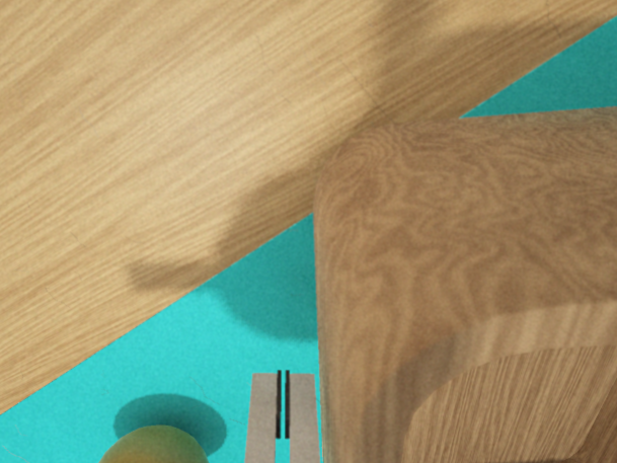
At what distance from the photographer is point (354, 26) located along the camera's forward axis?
0.114 meters

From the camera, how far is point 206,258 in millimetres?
147

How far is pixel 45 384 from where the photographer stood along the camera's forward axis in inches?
6.83

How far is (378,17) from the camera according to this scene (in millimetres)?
113

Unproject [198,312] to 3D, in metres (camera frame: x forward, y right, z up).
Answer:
(0.158, -0.043, -0.031)

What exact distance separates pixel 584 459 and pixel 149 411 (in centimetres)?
21.2

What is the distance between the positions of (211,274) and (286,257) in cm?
2.9

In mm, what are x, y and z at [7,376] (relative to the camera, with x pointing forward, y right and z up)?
(170, -130, -62)

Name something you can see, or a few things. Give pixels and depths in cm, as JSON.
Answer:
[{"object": "bin", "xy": [514, 276], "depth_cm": 6.1}]

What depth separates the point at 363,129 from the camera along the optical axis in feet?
0.420

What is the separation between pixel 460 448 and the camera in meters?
0.209

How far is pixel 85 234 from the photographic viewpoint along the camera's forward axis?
139mm

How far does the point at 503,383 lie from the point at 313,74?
0.506 ft

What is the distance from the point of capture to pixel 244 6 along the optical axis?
0.109 metres

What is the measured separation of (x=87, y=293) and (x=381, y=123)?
121mm
